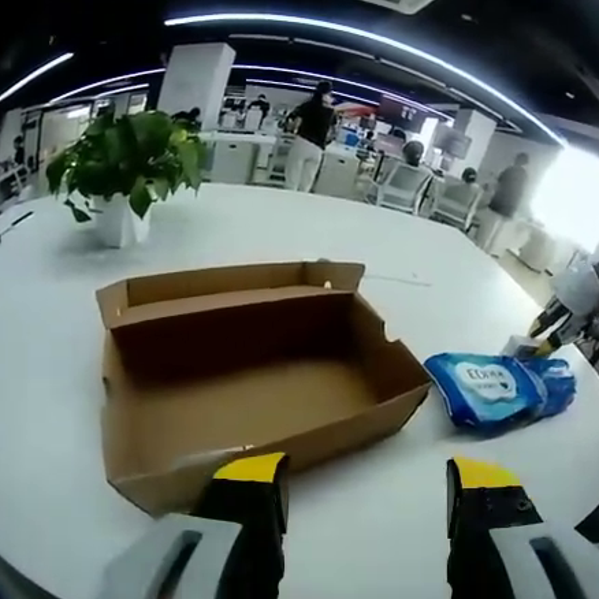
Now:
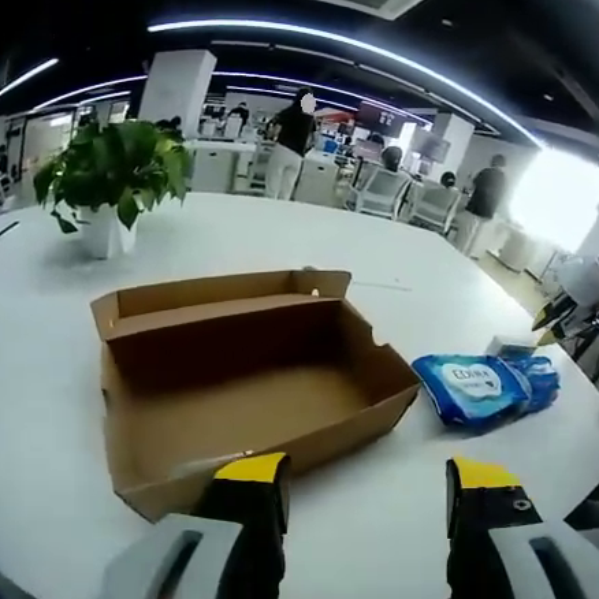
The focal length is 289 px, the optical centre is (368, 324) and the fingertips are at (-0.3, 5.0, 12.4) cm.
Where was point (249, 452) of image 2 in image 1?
[249, 447]
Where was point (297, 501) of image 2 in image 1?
[298, 499]
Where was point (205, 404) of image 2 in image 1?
[209, 395]
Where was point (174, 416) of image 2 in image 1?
[176, 407]
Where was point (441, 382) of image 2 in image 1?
[454, 381]
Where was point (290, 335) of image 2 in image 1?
[299, 328]
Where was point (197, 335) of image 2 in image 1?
[205, 325]
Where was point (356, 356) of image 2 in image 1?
[366, 350]
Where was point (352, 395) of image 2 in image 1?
[360, 391]
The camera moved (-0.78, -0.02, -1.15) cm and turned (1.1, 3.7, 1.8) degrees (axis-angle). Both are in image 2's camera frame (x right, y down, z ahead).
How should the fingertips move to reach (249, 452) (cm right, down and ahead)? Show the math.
Match in image 1: (249, 447)
Lens distortion: large, but it has little effect on this depth
Corrected for the turn = (249, 447) rotated by (-1.1, -3.7, -1.8) degrees = (230, 461)
Parallax in x = 230 - 249 = -19 px
Pixels from centre = 230 - 368 = -138 px
Depth = (focal length * move right - pixels from centre * move ahead) / parallax = (289 * (-0.78) - (-138) * (-1.15)) / (-19) = (-225.42 - 158.7) / (-19) = -384.12 / (-19) = 20.2 cm
Right of the camera ~ -9.6 cm
Down from the camera ~ 10.3 cm
From the fingertips = (right, down, depth) - fingertips = (-9.6, 10.3, 20.2) - (-0.3, 5.0, 12.4) = (-9.3, 5.3, 7.8) cm
Between the fingers? no
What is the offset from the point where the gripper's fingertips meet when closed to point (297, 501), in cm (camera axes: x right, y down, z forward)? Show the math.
Match in image 1: (298, 499)
Lens distortion: large, but it has little effect on this depth
Corrected for the turn = (298, 499) rotated by (-1.1, -3.7, -1.8) degrees = (283, 512)
Parallax in x = 283 - 297 = -14 px
Pixels from centre = 283 - 368 = -85 px
Depth = (focal length * move right - pixels from centre * move ahead) / parallax = (289 * (-0.78) - (-85) * (-1.15)) / (-14) = (-225.42 - 97.75) / (-14) = -323.17 / (-14) = 23.1 cm
Right of the camera ~ -6.7 cm
Down from the camera ~ 16.8 cm
From the fingertips = (right, down, depth) - fingertips = (-6.7, 16.8, 23.1) - (-0.3, 5.0, 12.4) = (-6.4, 11.8, 10.7) cm
Between the fingers? no
